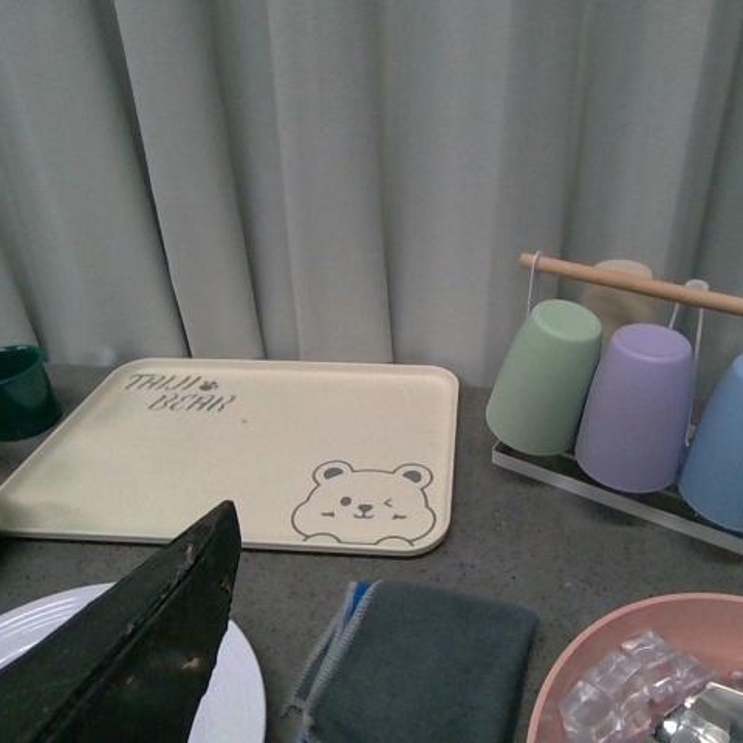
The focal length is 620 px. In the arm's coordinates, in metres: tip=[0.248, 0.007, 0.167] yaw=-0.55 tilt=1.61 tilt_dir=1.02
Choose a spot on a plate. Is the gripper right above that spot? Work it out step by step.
Plate: pixel (231, 715)
Going straight down, the gripper lands: below the image
Error right in the image ≈ -0.128 m
Error up in the image ≈ 0.140 m
Image right, in the arm's axes = (cos(yaw), sin(yaw)) = (cos(-0.55), sin(-0.55)) = (0.853, -0.523)
Image up, in the arm's axes = (-sin(yaw), cos(yaw)) = (0.523, 0.853)
Move = error right × image right + error up × image up = -0.128 × (0.853, -0.523) + 0.140 × (0.523, 0.853) = (-0.036, 0.186) m
New position = tip + move = (0.248, 0.007) + (-0.036, 0.186) = (0.212, 0.193) m
Distance to move = √((-0.036)² + 0.186²) = 0.189 m
Lined up (within 0.02 m)? 0.189 ≥ 0.02, so no
